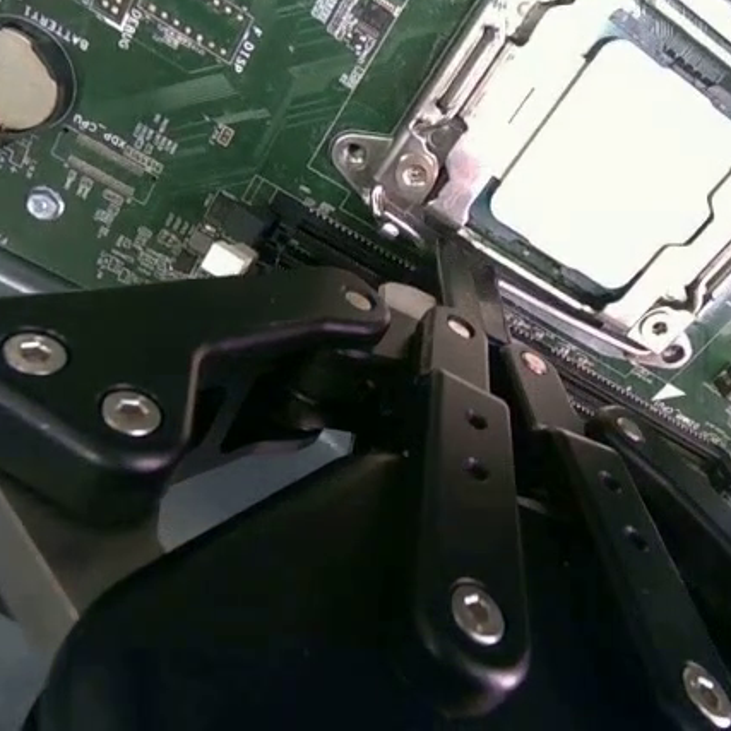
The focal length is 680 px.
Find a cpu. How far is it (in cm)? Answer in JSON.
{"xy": [630, 158], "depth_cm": 14.1}
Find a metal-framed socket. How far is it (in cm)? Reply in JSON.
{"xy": [425, 177], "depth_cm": 14.5}
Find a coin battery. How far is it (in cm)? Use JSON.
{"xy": [4, 67], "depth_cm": 13.3}
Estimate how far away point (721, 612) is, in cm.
9.4
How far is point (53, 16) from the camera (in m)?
0.134
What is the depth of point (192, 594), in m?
0.061
